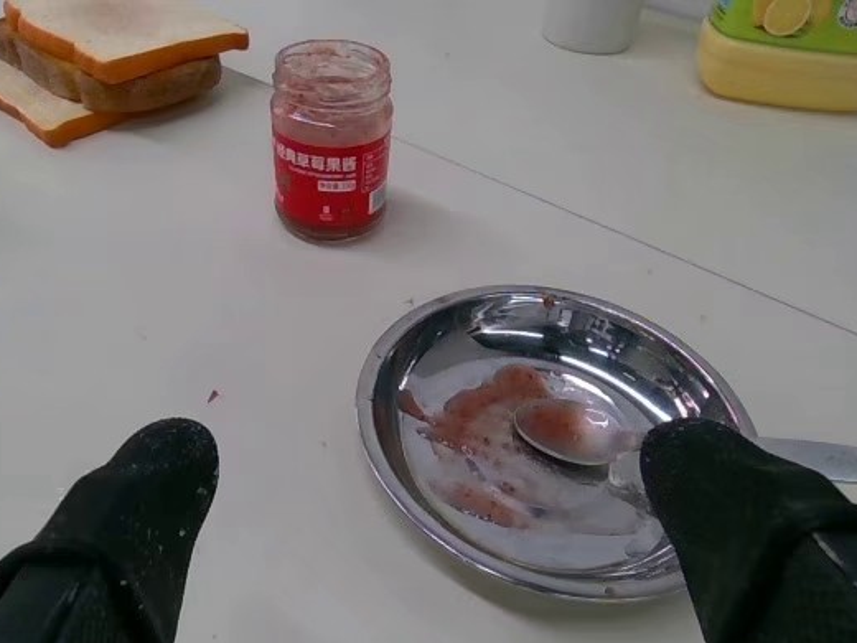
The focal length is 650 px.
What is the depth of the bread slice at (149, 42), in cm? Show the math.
Real size ~ 13.5 cm
Edges: (28, 42), (248, 42)
Size in the image = 248 - 28 = 220 px
Depth = focal length * real size / size in the image = 650 * 13.5 / 220 = 39.9 cm
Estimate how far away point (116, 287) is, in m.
0.30
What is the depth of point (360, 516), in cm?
22.8
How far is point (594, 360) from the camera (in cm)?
27.4
